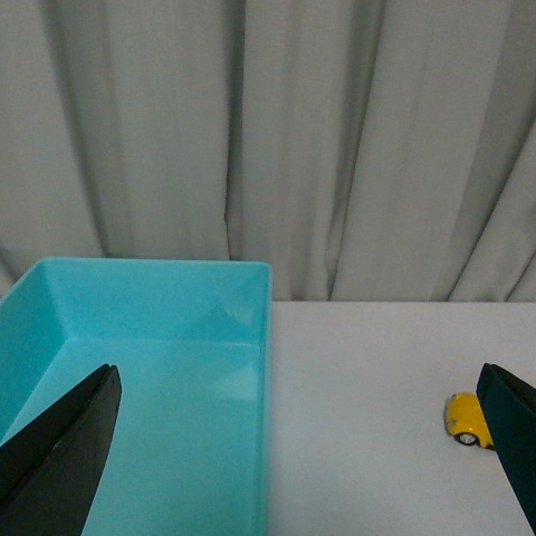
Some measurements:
- The rectangular turquoise plastic bin at [153, 336], left of the hand or right of it?
- Left.
